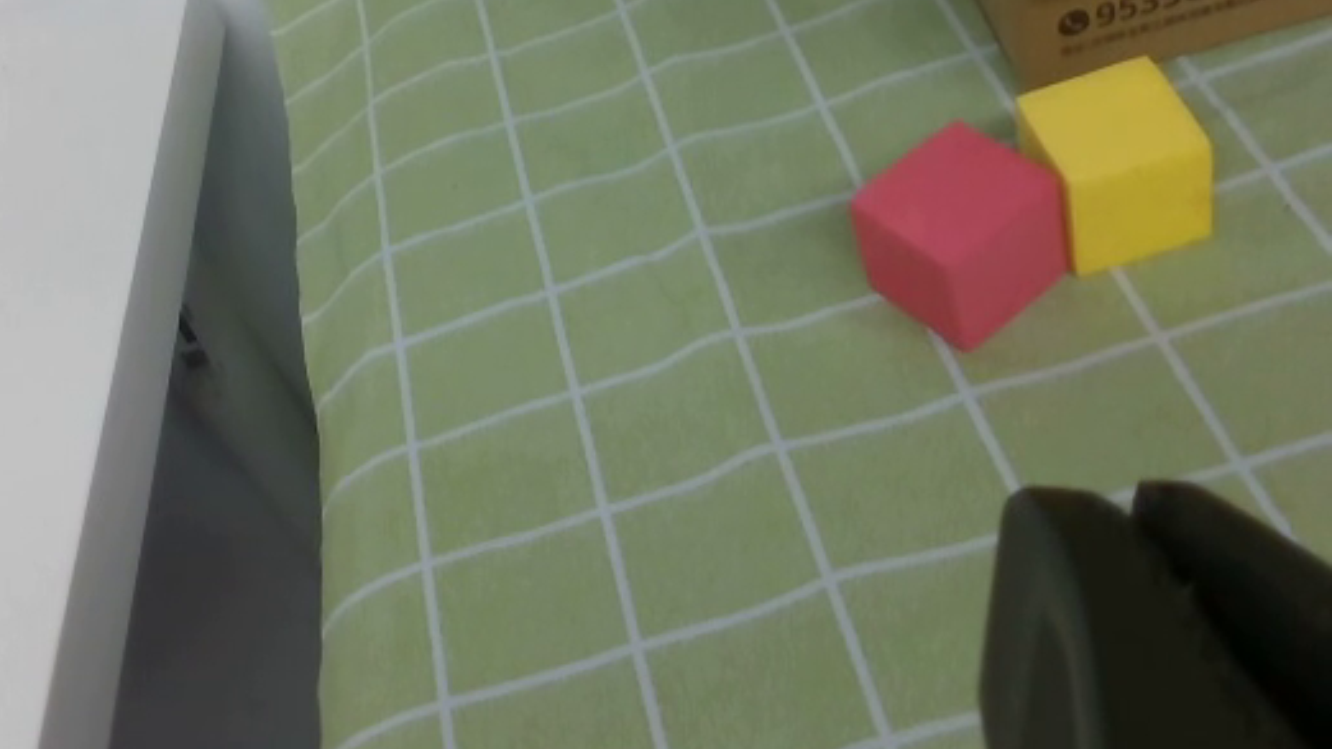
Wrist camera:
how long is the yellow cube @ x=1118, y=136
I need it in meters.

Approx. 0.053 m

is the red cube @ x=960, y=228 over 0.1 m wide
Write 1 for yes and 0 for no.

0

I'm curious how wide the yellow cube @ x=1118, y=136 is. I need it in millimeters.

Approx. 38 mm

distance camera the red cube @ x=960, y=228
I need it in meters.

Approx. 0.411 m

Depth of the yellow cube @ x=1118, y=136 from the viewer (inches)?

Approx. 16.4 in

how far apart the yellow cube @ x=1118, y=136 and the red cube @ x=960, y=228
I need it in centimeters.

Approx. 5.0 cm

